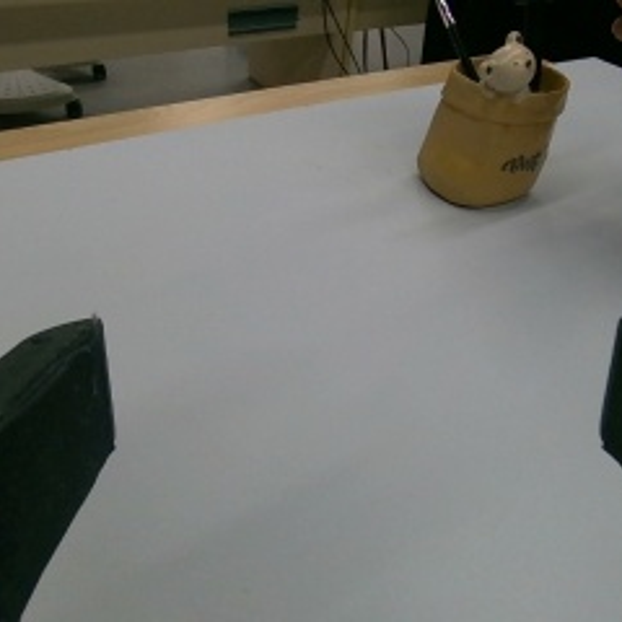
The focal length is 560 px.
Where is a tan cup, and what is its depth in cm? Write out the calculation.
Location: (491, 130)
Edges: (437, 111), (547, 149)
Size in pixels = √((547 − 437)² + (149 − 111)²) = 116 px
Real size ≈ 7.5 cm
Depth = focal length × real size ÷ size in pixels = 560 × 7.5 ÷ 116 = 36.2 cm
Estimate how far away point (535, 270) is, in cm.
33.0
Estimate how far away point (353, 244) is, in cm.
33.8
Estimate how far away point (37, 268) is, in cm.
30.2
